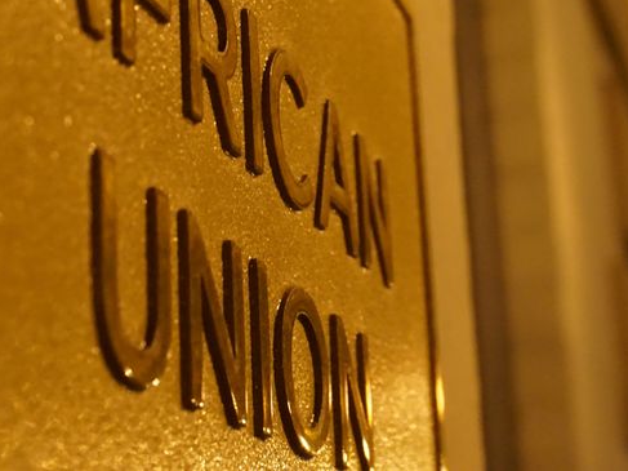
| the engraved letter near (106, 280) tip-to-tip length (inches) | 2.0 |
| the engraved letter near (106, 280) depth value (inches) | 16.4 |
| the letter n near (212, 323) real-world length (inches) | 2.0 |
| straight-line distance the engraved letter near (106, 280) to the letter n near (212, 323) (inches) | 2.4 |
